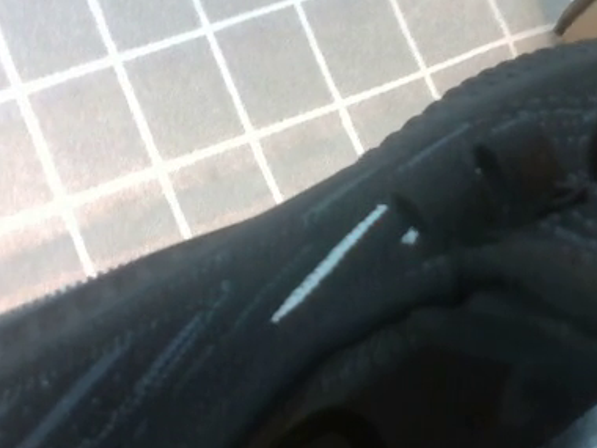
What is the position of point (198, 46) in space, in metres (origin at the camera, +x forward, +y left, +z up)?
(0.392, 0.041, 0.073)

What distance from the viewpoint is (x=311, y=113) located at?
0.391 metres

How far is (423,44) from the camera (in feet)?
1.321

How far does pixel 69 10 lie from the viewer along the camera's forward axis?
38.9 cm

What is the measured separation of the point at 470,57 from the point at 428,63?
0.74 inches

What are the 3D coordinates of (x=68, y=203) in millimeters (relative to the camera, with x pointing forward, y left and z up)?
(373, 90, 8)

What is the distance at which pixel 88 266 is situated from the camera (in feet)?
1.210

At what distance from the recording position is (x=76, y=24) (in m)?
0.388

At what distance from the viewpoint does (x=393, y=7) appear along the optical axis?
0.405 metres

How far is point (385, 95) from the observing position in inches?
15.61

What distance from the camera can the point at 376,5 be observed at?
1.325 feet

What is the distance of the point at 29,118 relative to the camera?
1.241 ft

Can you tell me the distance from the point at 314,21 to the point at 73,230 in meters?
0.132

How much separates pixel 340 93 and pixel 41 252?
0.445ft

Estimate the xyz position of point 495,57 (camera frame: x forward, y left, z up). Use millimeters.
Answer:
(405, -84, 71)

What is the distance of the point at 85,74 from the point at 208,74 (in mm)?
48

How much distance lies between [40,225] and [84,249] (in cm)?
1.9

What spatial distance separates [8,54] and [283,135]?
113 mm
